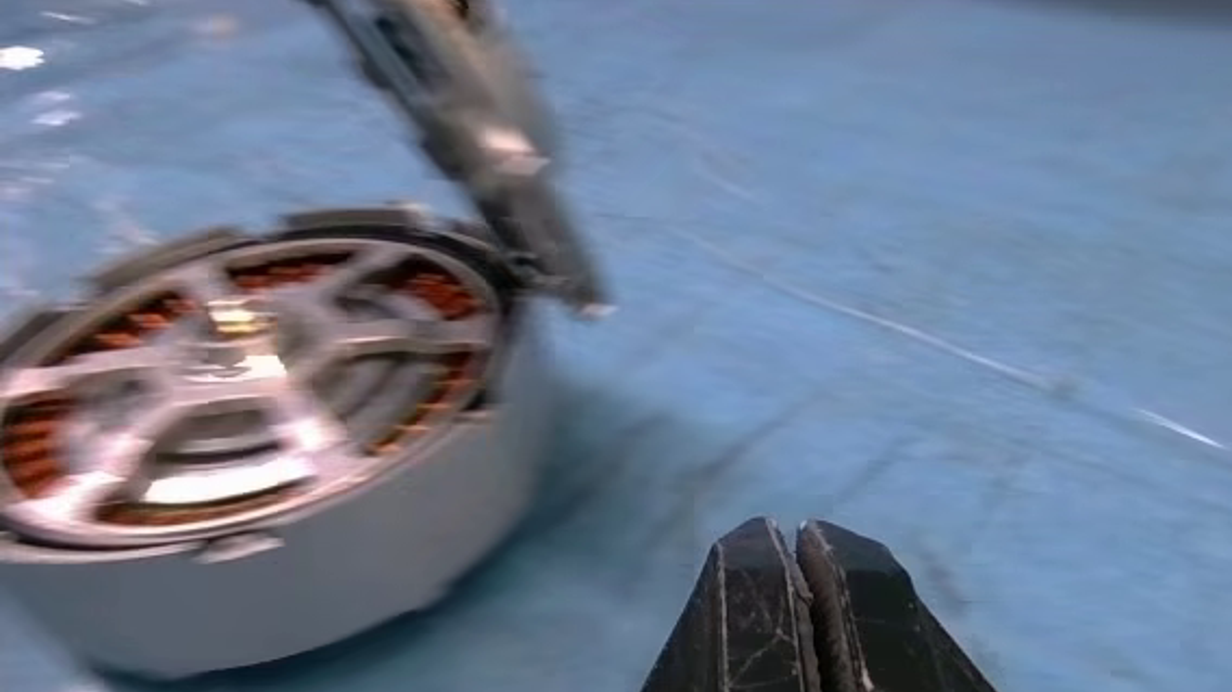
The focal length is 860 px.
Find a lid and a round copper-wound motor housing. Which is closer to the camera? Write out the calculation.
Lid: pixel (417, 14), depth ≈ 10.1 cm
Round copper-wound motor housing: pixel (276, 432), depth ≈ 12.8 cm
Comparison: 10.1 < 12.8
Answer: lid
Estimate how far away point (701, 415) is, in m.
0.166
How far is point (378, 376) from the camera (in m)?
0.136
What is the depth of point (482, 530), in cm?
13.5
